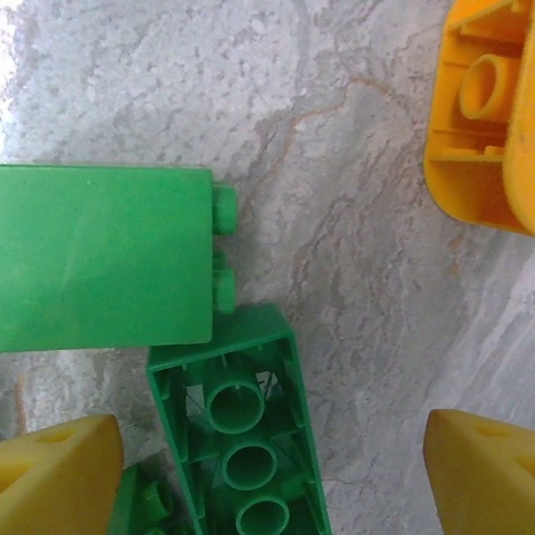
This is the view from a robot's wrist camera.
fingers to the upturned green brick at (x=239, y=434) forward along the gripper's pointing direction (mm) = 6
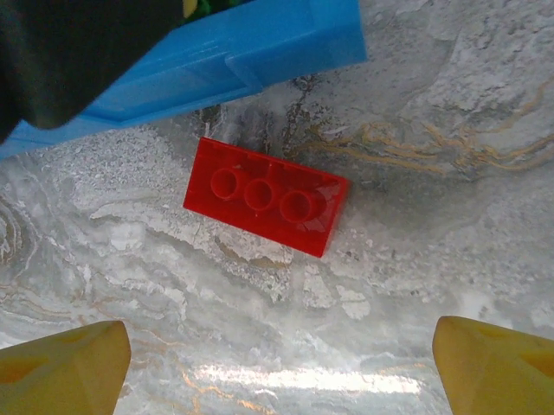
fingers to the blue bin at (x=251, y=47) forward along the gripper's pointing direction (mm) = 43
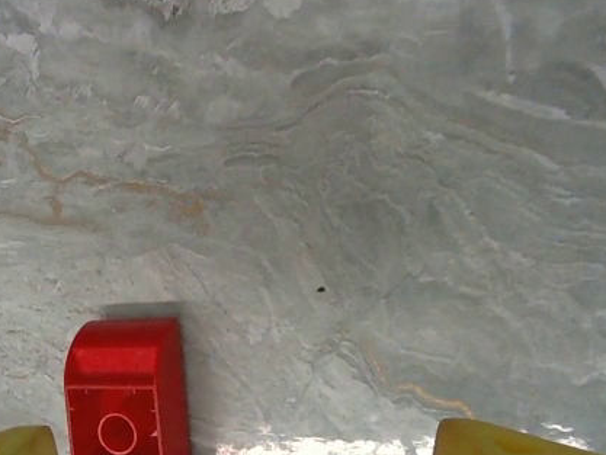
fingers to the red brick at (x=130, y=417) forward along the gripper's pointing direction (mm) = 62
